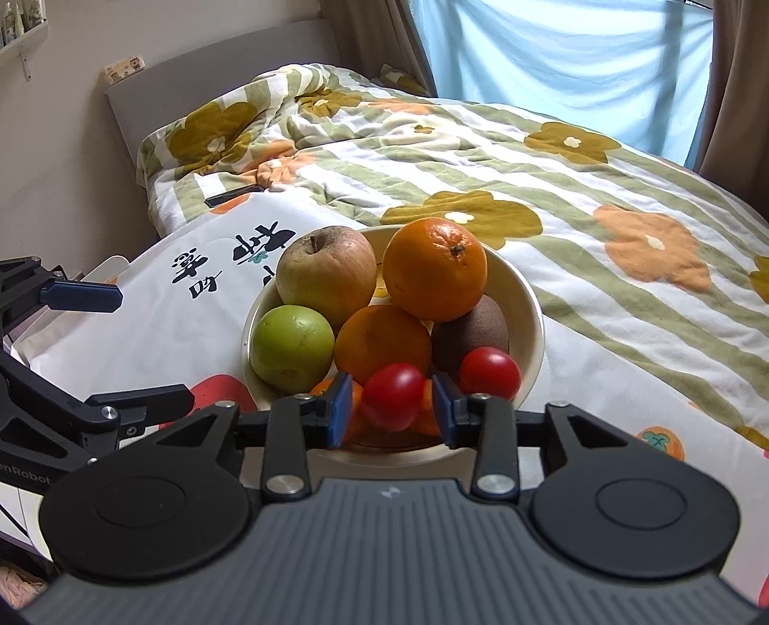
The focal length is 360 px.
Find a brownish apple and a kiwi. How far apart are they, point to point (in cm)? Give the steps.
Brownish apple: at (326, 276), depth ≈ 22.5 cm
Kiwi: at (473, 327), depth ≈ 20.9 cm
Offset in the image plane ≈ 9.5 cm
Depth offset = 22.5 − 20.9 = 1.6 cm
Total distance = √(offset in the image plane² + depth offset²) = √(9.5² + 1.6²) = 9.6 cm
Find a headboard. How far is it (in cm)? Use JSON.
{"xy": [201, 87], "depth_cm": 103.9}
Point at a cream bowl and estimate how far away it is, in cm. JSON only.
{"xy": [529, 306], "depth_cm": 22.7}
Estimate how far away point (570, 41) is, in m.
0.982
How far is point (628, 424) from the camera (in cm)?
19.0
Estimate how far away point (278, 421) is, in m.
0.082
